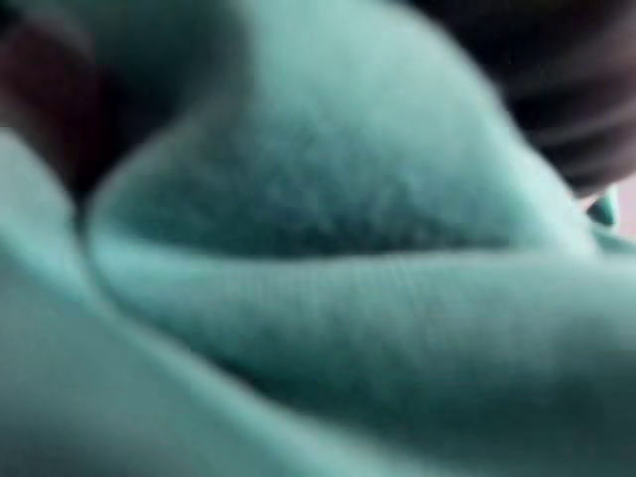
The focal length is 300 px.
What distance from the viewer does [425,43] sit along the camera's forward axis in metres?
0.079

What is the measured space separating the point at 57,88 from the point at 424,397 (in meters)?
0.130

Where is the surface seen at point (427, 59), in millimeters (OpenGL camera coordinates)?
(26, 48, -77)

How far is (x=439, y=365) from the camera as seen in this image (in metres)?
0.062

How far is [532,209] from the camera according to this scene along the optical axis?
0.068m

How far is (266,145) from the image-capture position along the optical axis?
0.076 metres

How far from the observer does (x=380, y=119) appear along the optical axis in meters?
0.074

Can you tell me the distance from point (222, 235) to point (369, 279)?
0.127 ft

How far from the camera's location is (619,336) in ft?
0.196

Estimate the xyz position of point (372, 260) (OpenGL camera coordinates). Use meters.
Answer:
(0.011, -0.003, -0.072)

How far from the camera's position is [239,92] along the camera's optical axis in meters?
0.076

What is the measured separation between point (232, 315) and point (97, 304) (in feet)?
0.097

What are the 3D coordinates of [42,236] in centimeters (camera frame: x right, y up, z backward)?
(-6.5, 0.3, -6.9)

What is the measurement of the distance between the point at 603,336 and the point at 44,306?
0.371 ft

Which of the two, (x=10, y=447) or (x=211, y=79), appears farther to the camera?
(x=211, y=79)

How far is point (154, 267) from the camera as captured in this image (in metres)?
0.072

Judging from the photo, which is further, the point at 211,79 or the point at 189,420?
the point at 211,79

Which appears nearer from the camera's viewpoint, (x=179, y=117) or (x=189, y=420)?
(x=189, y=420)

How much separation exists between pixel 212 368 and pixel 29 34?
4.39 inches

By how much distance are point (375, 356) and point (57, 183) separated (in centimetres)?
9.7

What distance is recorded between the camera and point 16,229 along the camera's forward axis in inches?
2.51
